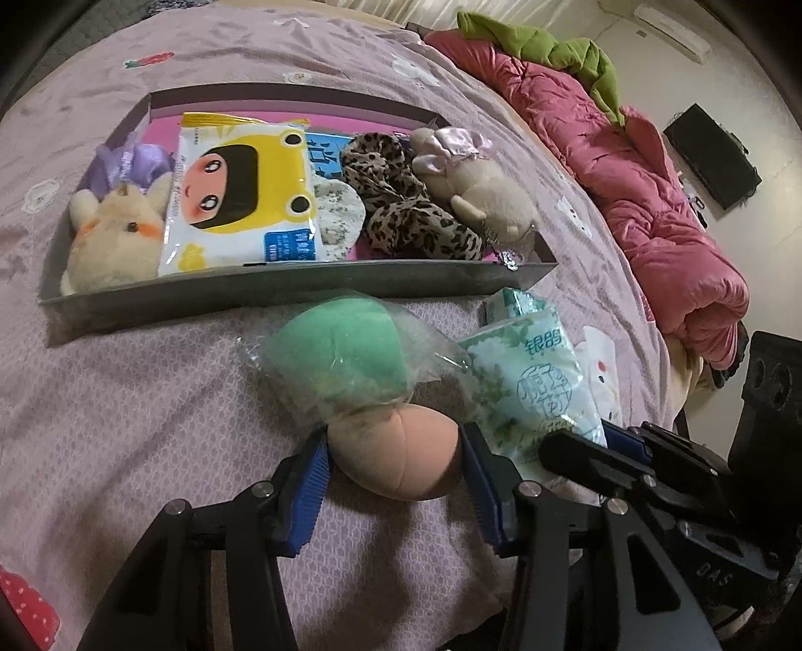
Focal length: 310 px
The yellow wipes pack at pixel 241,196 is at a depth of 11 cm.
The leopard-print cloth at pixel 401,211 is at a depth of 14 cm.
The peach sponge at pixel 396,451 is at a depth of 10 cm.
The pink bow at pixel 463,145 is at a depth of 16 cm.
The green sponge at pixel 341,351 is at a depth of 10 cm.
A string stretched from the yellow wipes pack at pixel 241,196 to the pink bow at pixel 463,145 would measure 14 cm.
